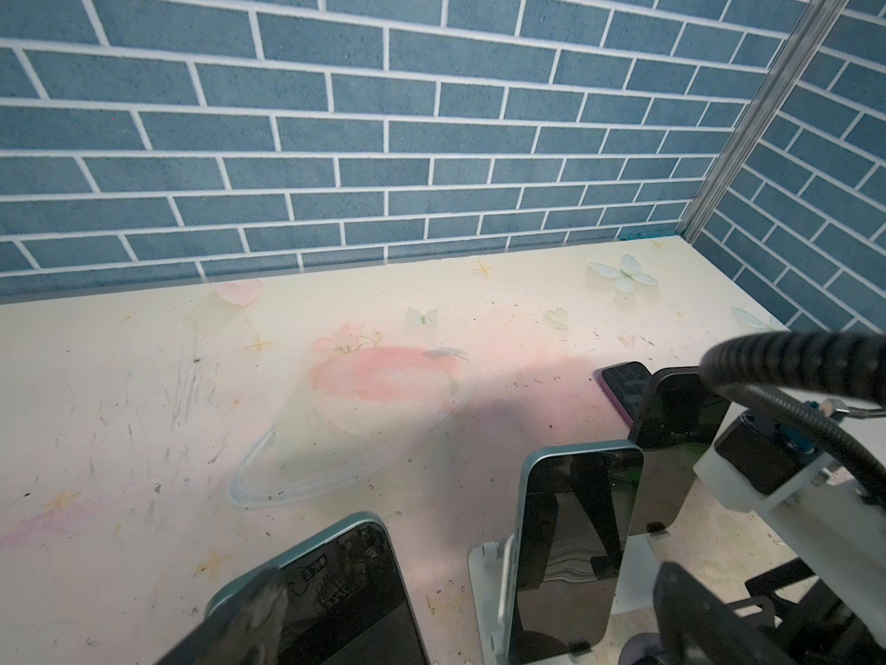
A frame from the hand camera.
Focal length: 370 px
| the phone at pixel 578,480 distance along gripper axis | 0.092 metres. |
| L/R of the phone at pixel 578,480 w.r.t. gripper | Right. |
